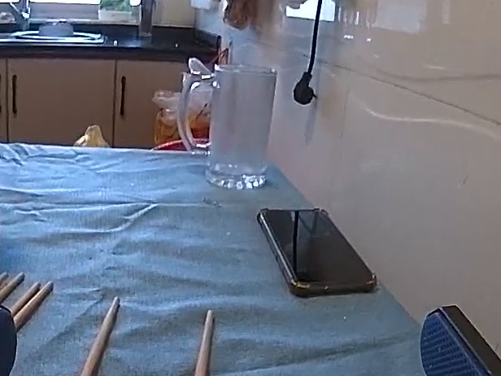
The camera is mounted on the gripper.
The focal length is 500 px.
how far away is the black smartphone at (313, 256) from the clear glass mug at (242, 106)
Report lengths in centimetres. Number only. 23.8
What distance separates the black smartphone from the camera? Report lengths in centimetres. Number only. 45.3
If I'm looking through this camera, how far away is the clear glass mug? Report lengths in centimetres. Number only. 62.1
